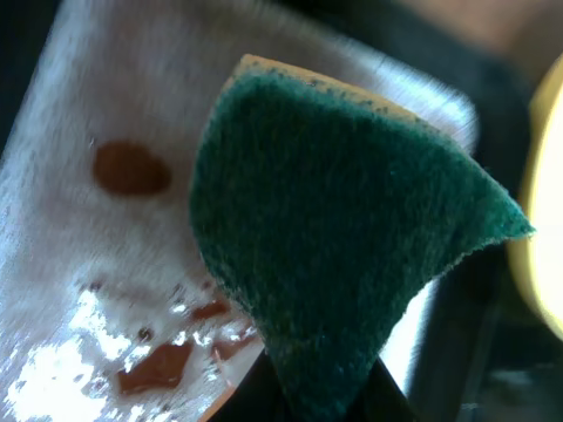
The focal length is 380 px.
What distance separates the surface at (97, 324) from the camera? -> The range from the camera to the surface at (97, 324) is 0.141 m.
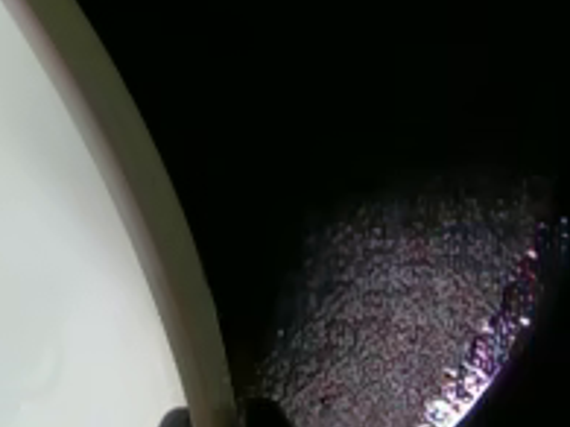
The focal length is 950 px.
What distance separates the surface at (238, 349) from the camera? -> The range from the camera to the surface at (238, 349) is 0.125 m.
